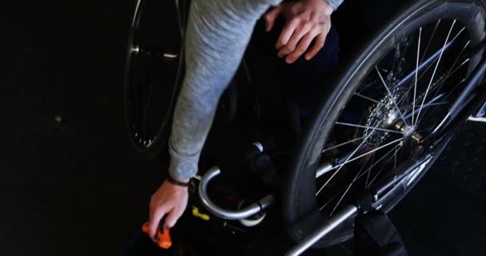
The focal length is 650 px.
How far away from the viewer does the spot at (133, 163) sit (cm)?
about 184.0 cm
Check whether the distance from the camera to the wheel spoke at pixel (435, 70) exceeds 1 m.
yes
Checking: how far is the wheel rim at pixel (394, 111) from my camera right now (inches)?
about 57.1 in
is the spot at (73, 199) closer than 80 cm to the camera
no
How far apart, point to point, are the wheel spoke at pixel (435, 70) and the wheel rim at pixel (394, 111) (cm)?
about 14.4 cm
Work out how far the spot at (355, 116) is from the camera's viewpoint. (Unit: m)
about 1.447 m
